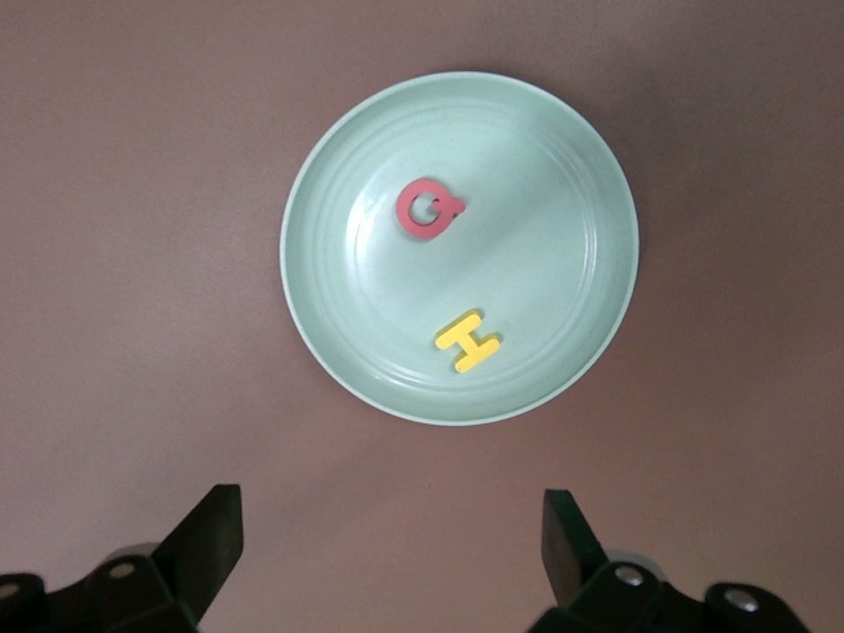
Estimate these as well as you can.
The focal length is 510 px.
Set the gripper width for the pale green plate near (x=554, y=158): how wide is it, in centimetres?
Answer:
Something like 20 cm.
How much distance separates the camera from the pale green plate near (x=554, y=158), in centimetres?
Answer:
Looks like 28 cm.
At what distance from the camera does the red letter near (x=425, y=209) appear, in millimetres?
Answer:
Somewhere near 295 mm.
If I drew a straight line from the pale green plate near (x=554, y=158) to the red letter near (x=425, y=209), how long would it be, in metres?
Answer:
approx 0.08 m
